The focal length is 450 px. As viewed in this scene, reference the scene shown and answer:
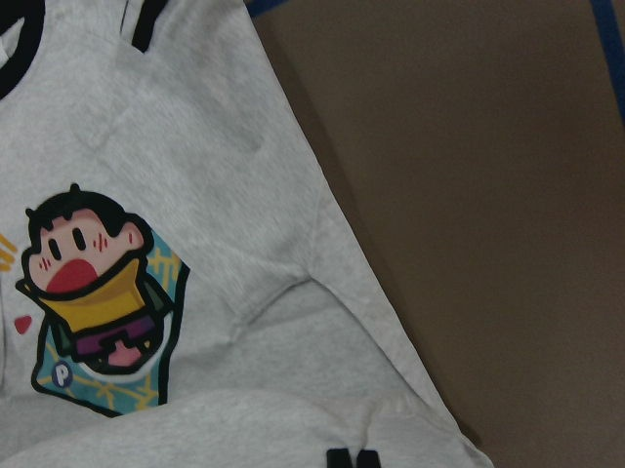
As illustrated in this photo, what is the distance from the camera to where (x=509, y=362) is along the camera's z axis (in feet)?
0.97

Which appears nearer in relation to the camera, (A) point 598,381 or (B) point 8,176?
(A) point 598,381

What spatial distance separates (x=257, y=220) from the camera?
324 mm

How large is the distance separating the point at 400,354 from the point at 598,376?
0.399ft

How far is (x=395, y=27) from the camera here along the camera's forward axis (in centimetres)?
28.3

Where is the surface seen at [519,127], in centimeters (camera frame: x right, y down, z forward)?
(12.4, -6.4, 27.2)

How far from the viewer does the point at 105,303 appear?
367mm

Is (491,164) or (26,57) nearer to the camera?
(491,164)

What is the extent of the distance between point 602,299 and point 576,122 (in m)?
0.11

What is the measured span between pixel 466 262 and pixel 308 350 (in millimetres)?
129

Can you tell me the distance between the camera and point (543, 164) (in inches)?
10.70

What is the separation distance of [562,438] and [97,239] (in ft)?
1.20

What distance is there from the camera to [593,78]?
25.8 cm

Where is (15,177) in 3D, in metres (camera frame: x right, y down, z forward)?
(-0.249, -0.046, 0.375)

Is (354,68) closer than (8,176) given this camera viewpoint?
Yes

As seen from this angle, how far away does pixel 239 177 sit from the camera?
0.32 meters

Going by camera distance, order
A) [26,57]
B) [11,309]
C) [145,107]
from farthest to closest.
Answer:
1. [11,309]
2. [26,57]
3. [145,107]

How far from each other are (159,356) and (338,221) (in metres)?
0.18

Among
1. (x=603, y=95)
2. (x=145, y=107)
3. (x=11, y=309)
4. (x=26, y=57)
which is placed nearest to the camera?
(x=603, y=95)

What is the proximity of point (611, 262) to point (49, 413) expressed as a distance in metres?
0.46

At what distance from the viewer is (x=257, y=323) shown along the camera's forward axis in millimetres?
337

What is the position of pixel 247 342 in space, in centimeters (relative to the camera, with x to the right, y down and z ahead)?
(-5.0, 8.3, 34.1)

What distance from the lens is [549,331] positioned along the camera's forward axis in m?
0.29
